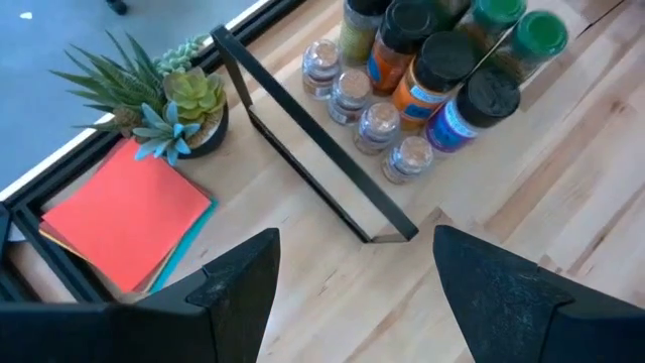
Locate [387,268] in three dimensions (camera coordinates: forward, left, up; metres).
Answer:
(0.377, -0.073, -0.098)

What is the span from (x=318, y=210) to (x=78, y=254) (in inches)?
10.17

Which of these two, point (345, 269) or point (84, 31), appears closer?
point (345, 269)

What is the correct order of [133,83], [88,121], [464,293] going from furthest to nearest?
[88,121] → [133,83] → [464,293]

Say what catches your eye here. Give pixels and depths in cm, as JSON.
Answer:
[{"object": "red flat square", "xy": [132, 211], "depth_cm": 35.2}]

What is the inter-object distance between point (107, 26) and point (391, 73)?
1428 mm

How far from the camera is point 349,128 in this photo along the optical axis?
35.8 centimetres

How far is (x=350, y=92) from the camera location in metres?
0.306

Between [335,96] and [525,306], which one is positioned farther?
[335,96]

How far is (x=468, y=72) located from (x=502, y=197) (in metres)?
0.207

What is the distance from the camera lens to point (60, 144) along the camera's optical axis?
1.178 metres

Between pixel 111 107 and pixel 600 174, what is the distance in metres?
0.579

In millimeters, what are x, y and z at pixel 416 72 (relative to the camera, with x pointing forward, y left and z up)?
(275, -78, 95)

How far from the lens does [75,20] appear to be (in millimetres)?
1275

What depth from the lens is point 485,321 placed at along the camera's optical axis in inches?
3.05

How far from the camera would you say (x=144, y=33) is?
1282 millimetres

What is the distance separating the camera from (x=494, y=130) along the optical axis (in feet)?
1.384

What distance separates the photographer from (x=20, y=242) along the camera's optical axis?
349mm
